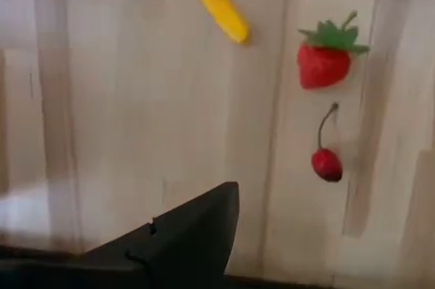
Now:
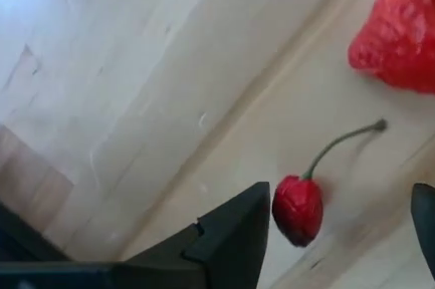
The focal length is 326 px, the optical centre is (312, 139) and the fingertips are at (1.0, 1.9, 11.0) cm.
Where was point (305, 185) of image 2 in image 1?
[321, 149]
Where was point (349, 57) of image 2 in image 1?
[301, 87]
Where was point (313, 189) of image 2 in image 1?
[327, 152]
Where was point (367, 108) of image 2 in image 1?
[324, 102]
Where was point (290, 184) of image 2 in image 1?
[314, 156]
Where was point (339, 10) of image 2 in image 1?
[286, 72]
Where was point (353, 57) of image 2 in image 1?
[302, 86]
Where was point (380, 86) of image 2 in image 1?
[322, 90]
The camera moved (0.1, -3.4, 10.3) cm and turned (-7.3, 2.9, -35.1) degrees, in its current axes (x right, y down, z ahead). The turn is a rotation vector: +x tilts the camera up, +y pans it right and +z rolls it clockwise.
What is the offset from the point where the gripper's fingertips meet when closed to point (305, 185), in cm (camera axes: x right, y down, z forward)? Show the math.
Match in image 1: (321, 149)
Lens distortion: small
Corrected for the turn = (321, 149) rotated by (7.3, -2.9, 35.1) degrees = (310, 108)
Parallax in y = 108 - 185 = -77 px
Pixels from centre = 108 - 139 = -31 px
Depth = (focal length * move down - pixels from centre * move ahead) / parallax = (326 * (-3.4) - (-31) * 10.3) / (-77) = (-1108.4 - (-319.3)) / (-77) = -789.1 / (-77) = 10.2 cm
Right of the camera = (x - centre x) * depth / focal length = (305 - 312) * 10.2 / 326 = -0.2 cm
Down from the camera = (y - centre y) * depth / focal length = (185 - 139) * 10.2 / 326 = 1.4 cm
Offset = (right, down, depth) - fingertips = (-0.2, 1.4, 10.2) - (1.0, 1.9, 11.0) = (-1.2, -0.5, -0.8) cm
Is that point where the fingertips would close? yes
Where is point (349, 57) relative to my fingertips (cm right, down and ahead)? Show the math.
Match in image 1: (301, 87)
Lens distortion: small, but there's too little parallax to triangulate reliably
Depth by eye ~ 9.8 cm
Right of the camera = (x - centre x) * depth / focal length = (349 - 312) * 9.8 / 326 = 1.1 cm
Down from the camera = (y - centre y) * depth / focal length = (57 - 139) * 9.8 / 326 = -2.5 cm
Offset = (right, down, depth) - fingertips = (1.1, -2.5, 9.8) - (1.0, 1.9, 11.0) = (0.1, -4.4, -1.2) cm
Is that point where the fingertips would close? no
